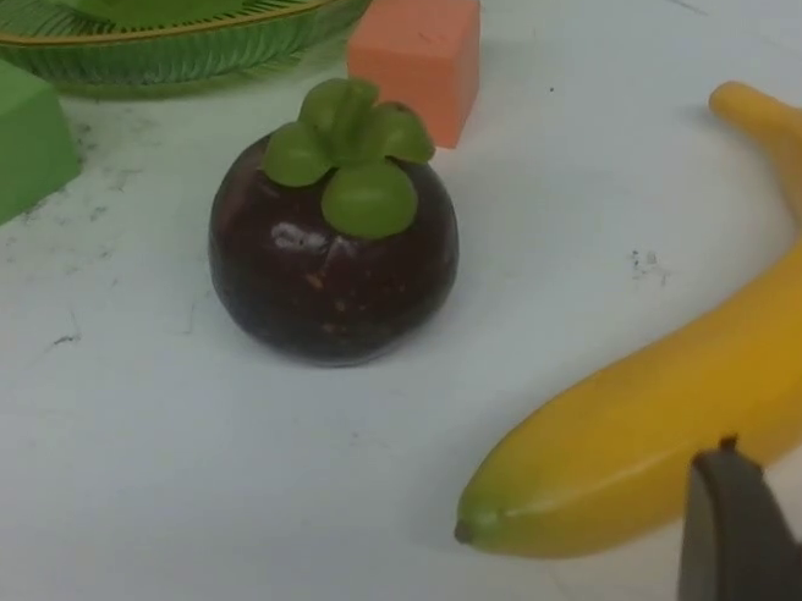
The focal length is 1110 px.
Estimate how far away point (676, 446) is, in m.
0.23
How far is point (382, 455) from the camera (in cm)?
27.0
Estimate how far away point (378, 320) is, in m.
0.27
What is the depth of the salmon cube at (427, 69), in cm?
37.3
